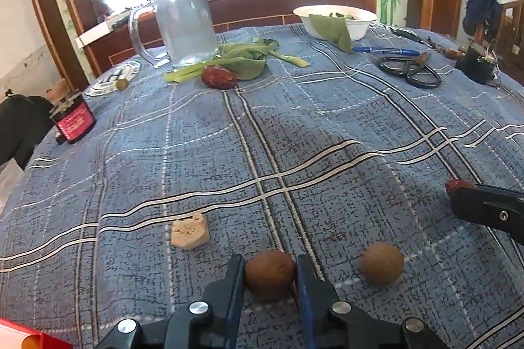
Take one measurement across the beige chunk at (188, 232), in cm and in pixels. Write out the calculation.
Real span ≈ 1.8 cm
Edge pixels: (184, 219), (194, 248)
Span in the image = √((194 − 184)² + (248 − 219)²) = 31 px
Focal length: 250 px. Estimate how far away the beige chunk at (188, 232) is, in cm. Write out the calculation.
Distance from the camera = focal length × real span / span in the image = 250 × 1.8 / 31 = 14.5 cm
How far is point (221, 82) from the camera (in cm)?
25.4
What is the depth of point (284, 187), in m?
0.162
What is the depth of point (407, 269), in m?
0.117
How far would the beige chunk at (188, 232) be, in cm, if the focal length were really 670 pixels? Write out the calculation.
Distance from the camera = focal length × real span / span in the image = 670 × 1.8 / 31 = 38.9 cm
